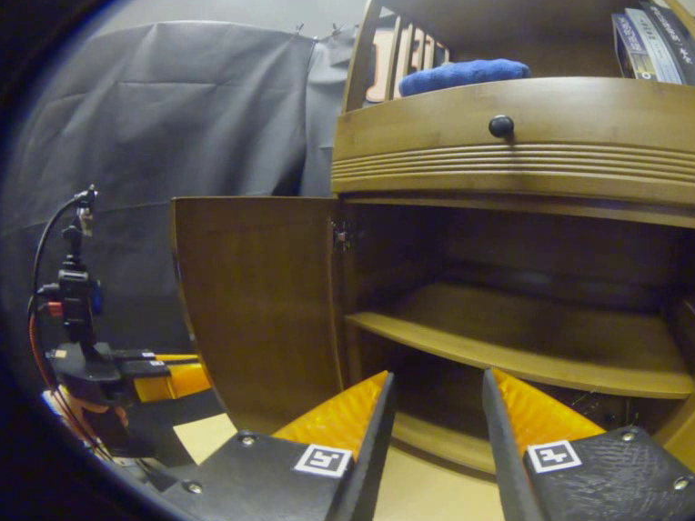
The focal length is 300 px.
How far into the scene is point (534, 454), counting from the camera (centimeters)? 5.4
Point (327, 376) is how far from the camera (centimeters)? 43.2
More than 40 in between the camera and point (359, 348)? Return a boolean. false
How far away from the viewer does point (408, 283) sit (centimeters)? 56.2
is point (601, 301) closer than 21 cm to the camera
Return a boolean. false
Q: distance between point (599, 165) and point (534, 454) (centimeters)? 24.5
